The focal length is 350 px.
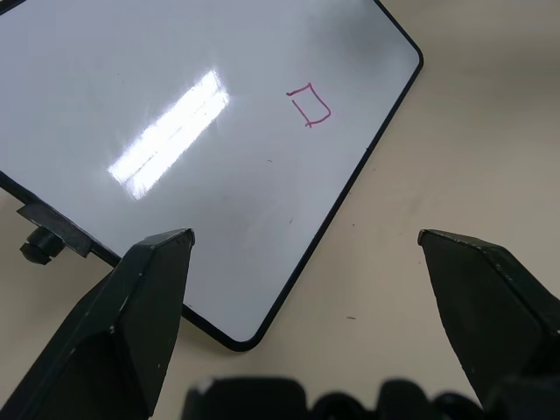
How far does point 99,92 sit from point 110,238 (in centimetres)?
7.4

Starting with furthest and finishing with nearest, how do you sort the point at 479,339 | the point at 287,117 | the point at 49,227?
1. the point at 287,117
2. the point at 49,227
3. the point at 479,339

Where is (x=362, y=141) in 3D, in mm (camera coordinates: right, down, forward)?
(59, -50, 245)

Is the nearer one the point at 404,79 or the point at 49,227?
the point at 49,227

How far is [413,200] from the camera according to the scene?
229 millimetres

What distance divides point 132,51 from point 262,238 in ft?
0.401

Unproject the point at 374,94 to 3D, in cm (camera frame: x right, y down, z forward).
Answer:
(7.1, -8.9, 26.0)

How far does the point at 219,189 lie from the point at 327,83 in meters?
0.113

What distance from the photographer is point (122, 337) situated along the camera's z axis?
2.33 inches

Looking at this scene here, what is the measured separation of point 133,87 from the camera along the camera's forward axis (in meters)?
0.179

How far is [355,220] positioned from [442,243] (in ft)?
0.440

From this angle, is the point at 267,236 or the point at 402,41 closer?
the point at 267,236

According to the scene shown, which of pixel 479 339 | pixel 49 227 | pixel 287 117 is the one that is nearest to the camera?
pixel 479 339

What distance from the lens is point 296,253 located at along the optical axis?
20.2 cm

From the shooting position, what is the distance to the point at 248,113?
206 mm

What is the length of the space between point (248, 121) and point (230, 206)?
0.054 meters

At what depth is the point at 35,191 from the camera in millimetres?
151

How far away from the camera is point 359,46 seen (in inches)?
10.28

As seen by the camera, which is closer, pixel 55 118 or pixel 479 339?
pixel 479 339

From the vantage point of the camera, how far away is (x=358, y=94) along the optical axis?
9.90 inches

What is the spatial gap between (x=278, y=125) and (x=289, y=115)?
0.038 feet

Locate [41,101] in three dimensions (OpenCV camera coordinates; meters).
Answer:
(-0.111, -0.051, 0.159)

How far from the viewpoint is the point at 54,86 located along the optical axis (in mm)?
162
